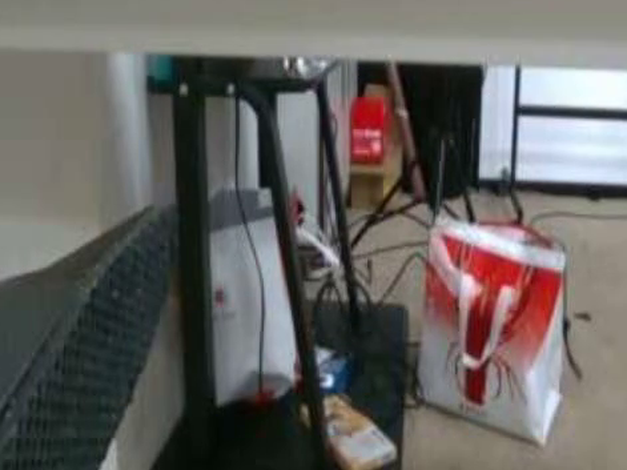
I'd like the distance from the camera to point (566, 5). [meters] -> 0.232
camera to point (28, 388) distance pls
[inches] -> 3.1
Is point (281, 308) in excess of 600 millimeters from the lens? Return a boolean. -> True
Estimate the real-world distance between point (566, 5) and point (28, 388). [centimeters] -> 21.4
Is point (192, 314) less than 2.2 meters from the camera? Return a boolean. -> True
